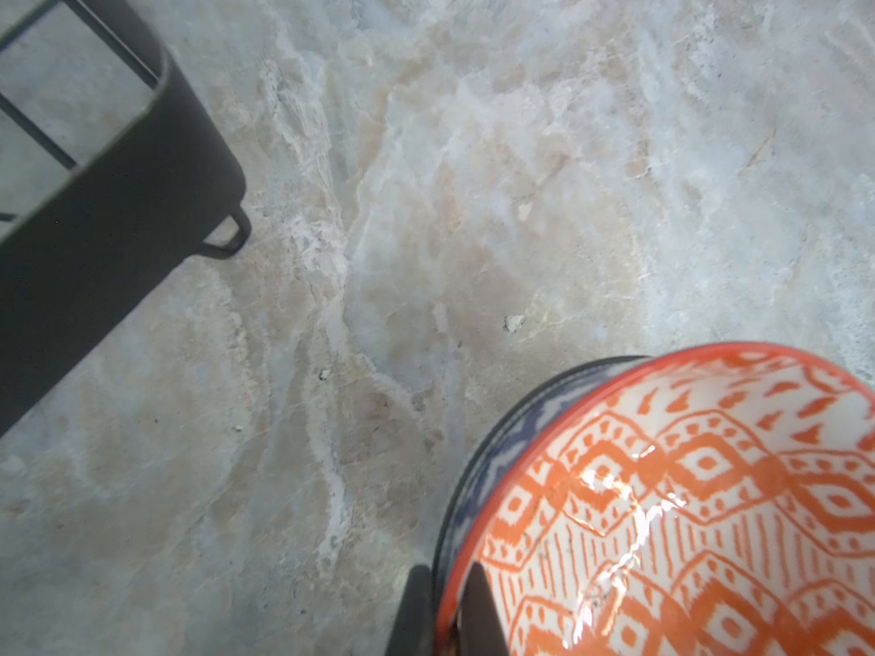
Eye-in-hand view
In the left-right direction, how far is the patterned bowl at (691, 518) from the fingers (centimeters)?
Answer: Should be 7.7 cm right.
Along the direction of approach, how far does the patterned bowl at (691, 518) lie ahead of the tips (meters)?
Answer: I'd say 0.030 m.
